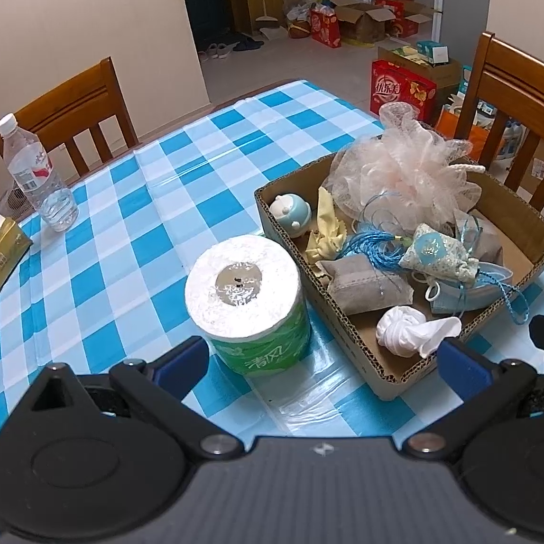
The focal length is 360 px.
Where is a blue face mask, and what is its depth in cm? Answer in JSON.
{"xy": [469, 292], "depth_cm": 31.7}
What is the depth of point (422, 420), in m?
0.300
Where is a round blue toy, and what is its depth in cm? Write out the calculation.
Position in the image: (291, 215)
Edge pixels: (273, 200), (309, 227)
Size in pixels = √((309 - 273)² + (227 - 200)²) = 45 px
Physical size ≈ 5.1 cm
Depth = focal length × physical size / size in pixels = 360 × 5.1 / 45 = 40.8 cm
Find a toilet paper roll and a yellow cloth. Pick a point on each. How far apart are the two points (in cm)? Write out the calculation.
Toilet paper roll: pixel (247, 302), depth ≈ 27.4 cm
Yellow cloth: pixel (322, 231), depth ≈ 37.9 cm
Offset in the image plane ≈ 8.6 cm
Depth offset = 37.9 - 27.4 = 10.5 cm
Straight-line distance = √(offset in the image plane² + depth offset²) = √(8.6² + 10.5²) = 13.6 cm
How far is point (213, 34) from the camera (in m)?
3.221
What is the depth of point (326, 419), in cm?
30.7
